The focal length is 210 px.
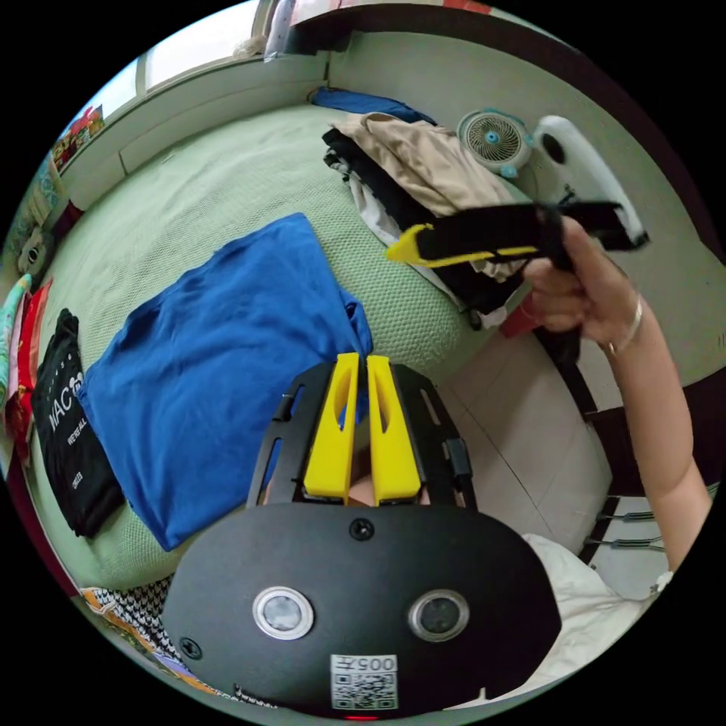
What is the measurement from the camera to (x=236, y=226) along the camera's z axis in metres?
0.29

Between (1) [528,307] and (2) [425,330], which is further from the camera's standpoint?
(1) [528,307]

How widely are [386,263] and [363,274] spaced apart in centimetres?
4.5

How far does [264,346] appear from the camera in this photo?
257mm

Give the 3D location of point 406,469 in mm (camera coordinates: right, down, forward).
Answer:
(14, 35, 69)

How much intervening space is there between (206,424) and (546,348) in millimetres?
1544

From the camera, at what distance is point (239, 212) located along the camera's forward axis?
30.5 cm

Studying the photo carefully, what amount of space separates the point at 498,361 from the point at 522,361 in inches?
7.20

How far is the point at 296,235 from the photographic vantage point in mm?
299

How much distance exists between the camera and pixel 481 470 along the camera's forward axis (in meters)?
0.81

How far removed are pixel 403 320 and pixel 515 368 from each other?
1.00 meters

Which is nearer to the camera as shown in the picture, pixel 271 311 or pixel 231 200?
pixel 271 311

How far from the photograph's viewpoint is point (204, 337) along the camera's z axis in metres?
0.25

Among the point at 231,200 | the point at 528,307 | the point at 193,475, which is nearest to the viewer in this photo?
the point at 193,475

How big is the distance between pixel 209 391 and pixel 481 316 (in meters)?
0.42

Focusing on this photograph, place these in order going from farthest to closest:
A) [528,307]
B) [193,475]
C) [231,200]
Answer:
[528,307], [231,200], [193,475]

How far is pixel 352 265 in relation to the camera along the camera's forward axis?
0.994ft

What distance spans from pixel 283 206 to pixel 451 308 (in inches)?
14.36

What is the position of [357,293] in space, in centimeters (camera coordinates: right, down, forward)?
(-1.3, -10.5, 29.2)

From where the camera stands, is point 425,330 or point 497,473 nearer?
point 425,330

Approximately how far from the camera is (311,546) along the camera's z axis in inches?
1.65

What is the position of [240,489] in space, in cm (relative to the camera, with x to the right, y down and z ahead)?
(-16.3, 15.7, 21.9)

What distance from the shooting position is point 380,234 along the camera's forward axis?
31.6 cm
